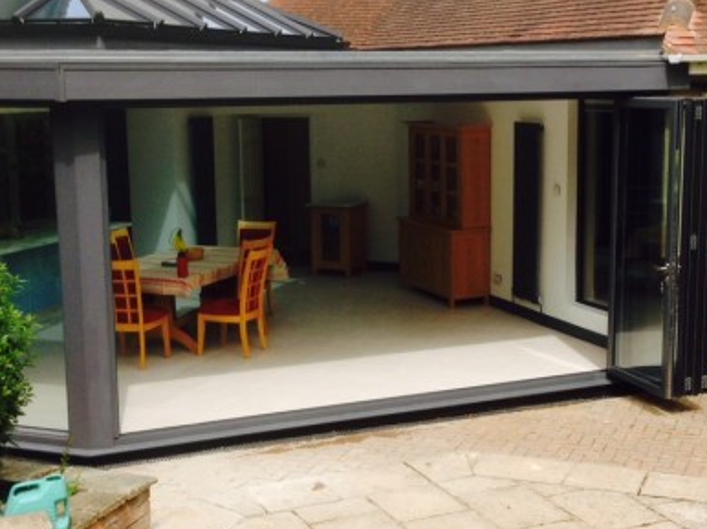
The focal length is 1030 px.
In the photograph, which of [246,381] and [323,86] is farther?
[246,381]

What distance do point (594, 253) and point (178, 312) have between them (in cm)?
487

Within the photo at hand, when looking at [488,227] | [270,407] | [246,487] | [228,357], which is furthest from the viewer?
[488,227]

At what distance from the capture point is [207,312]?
10.5 metres

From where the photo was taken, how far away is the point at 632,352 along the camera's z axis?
29.7 ft

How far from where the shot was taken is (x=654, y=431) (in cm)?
830

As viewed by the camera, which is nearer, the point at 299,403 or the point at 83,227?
the point at 83,227

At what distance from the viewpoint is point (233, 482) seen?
23.9ft

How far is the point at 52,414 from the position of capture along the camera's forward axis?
8469 millimetres

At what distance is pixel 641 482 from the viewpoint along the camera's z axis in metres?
7.09

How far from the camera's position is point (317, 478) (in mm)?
7316

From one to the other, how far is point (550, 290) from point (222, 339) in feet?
11.9

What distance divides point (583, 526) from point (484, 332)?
498 centimetres

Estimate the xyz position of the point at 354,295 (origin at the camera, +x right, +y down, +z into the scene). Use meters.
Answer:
(0.02, 0.40, 13.35)

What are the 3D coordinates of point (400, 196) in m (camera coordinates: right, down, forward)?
(0.68, -0.98, 14.98)

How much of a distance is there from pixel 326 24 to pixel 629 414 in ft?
32.1

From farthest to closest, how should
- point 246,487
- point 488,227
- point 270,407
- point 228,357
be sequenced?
1. point 488,227
2. point 228,357
3. point 270,407
4. point 246,487

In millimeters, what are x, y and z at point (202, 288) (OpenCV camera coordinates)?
(-1616, 256, 11142)

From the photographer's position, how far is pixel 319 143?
15187 mm

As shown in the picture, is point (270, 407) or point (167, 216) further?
point (167, 216)

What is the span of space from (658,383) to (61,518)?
208 inches

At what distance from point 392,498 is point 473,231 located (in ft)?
19.9

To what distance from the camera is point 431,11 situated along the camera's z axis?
48.5ft
